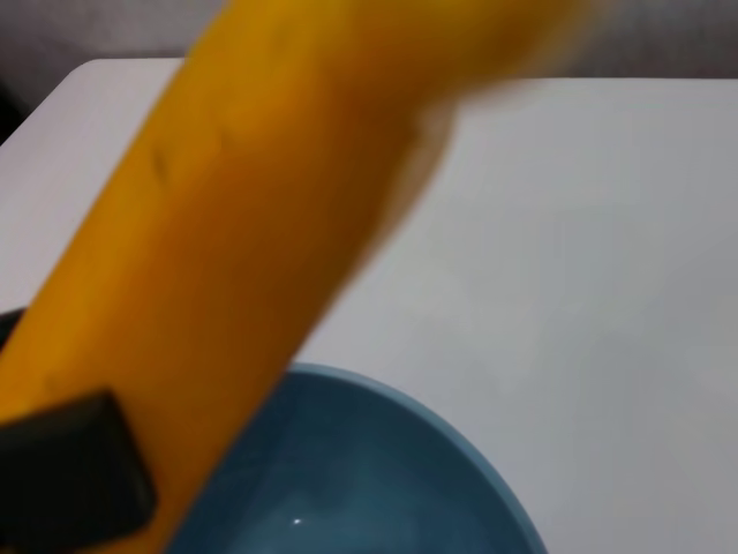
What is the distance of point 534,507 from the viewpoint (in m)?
0.30

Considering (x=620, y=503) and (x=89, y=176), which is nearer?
(x=620, y=503)

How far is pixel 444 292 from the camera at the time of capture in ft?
1.23

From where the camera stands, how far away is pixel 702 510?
0.28m

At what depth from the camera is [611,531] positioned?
0.943 feet

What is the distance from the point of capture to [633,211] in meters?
0.37

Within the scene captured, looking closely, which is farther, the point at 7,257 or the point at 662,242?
the point at 7,257

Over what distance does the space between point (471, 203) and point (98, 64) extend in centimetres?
39.7

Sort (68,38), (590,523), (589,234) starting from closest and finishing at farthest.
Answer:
1. (590,523)
2. (589,234)
3. (68,38)

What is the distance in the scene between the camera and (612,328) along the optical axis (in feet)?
1.10

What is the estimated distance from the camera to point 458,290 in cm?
37.3

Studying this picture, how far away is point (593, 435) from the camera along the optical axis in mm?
311

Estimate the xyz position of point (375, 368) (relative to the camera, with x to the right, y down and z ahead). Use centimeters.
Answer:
(-0.1, 4.7, 36.3)

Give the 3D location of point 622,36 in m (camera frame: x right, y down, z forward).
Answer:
(0.148, -0.147, 0.427)

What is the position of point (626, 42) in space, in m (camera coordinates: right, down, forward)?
(0.152, -0.144, 0.430)

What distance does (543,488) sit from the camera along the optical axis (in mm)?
305

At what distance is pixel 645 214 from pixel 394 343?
14.6 centimetres

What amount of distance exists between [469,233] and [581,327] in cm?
8.5

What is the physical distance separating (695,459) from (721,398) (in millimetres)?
30

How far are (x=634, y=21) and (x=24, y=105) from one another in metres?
0.57

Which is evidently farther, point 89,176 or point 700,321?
point 89,176

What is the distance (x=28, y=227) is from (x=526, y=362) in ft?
1.21

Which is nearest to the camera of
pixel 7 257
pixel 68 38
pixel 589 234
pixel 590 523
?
pixel 590 523
